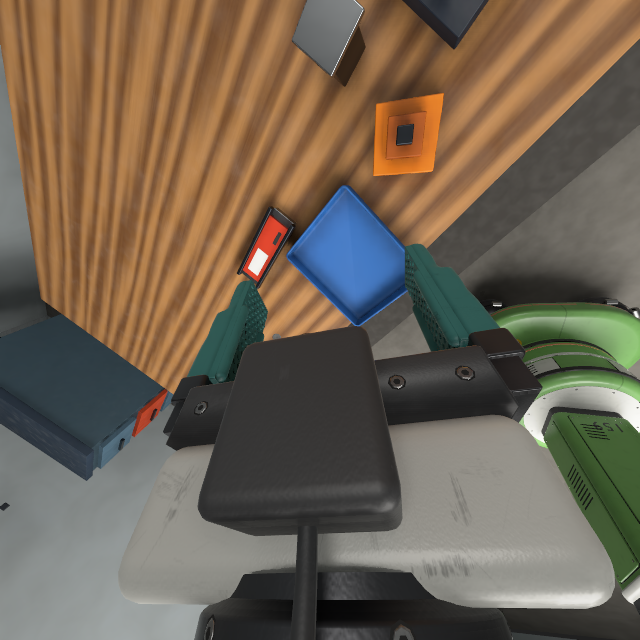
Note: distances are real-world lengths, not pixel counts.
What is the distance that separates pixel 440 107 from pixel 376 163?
3.97 inches

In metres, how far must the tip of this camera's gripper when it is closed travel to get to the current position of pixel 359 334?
0.106

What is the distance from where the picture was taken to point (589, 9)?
0.274m

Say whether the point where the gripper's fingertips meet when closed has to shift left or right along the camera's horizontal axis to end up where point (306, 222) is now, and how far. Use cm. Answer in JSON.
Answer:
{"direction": "left", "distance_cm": 3.3}

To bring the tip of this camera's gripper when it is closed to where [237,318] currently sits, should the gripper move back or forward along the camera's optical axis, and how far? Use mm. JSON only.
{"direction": "back", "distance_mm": 30}

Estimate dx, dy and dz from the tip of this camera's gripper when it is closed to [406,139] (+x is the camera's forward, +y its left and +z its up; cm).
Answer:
(17.3, -11.2, 22.2)

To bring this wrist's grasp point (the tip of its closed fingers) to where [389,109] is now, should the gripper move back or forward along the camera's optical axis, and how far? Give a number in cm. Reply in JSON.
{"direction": "forward", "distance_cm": 18.8}

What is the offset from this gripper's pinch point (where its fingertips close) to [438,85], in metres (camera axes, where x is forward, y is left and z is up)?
(0.183, -0.161, 0.307)

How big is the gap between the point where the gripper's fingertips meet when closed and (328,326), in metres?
0.442

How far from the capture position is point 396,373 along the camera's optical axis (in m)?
0.069

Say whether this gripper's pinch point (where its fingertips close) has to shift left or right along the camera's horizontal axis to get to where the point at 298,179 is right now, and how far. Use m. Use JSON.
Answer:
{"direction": "left", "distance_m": 0.047}

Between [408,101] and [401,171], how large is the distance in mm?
83

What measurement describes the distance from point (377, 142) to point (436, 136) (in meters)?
0.083

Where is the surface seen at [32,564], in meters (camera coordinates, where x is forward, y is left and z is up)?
(1.671, 2.001, -1.702)

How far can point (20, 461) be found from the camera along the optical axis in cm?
191.9

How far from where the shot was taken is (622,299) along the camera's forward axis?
1.036m

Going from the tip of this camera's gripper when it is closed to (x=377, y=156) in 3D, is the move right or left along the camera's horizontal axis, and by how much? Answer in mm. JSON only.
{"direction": "right", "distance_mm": 84}

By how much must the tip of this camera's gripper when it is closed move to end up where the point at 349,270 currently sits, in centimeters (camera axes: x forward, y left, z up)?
(35.0, -5.6, 8.0)

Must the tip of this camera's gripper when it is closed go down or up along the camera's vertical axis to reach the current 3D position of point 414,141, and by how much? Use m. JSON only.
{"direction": "up", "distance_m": 0.227}

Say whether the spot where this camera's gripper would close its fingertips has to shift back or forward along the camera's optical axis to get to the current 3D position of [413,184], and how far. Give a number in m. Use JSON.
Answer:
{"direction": "forward", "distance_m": 0.247}
